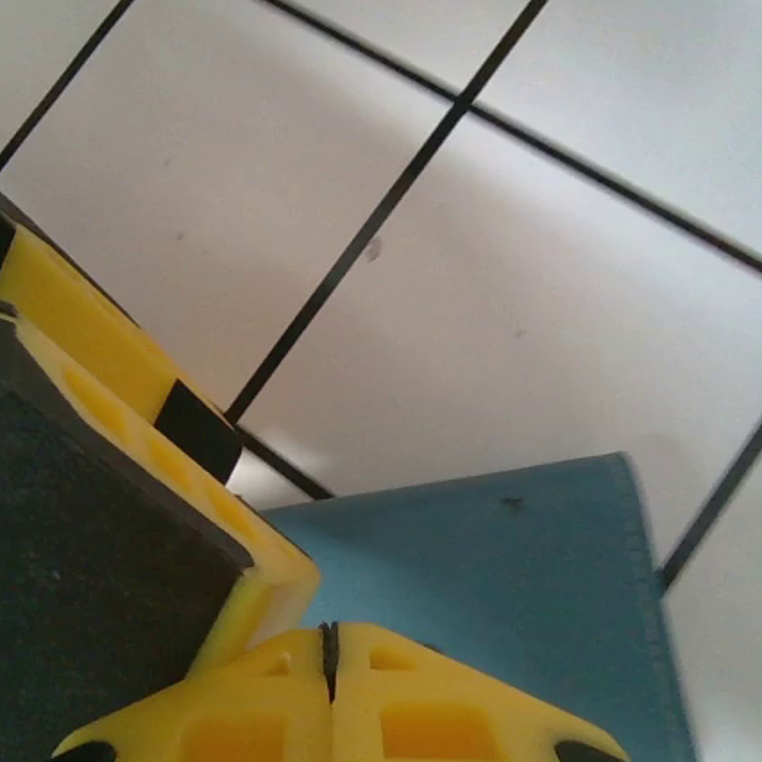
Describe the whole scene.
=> The background is a surface of white tiles separated by dark lines, with a few small marks and some bright glare. A flat teal item with a stitched edge lies at the lower right. Yellow gripper jaws show at the bottom, and a yellow and black piece with a dark, flat face is at the left.
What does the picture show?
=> Yellow gripper parts and a flat teal item with stitched edges are seen against a white tiled surface with dark grout lines.
How far must the end effector move forward until its tips are level with the card holder at x=496, y=580?
=> roughly 0.041 m
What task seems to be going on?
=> Possibly handling a flat teal item
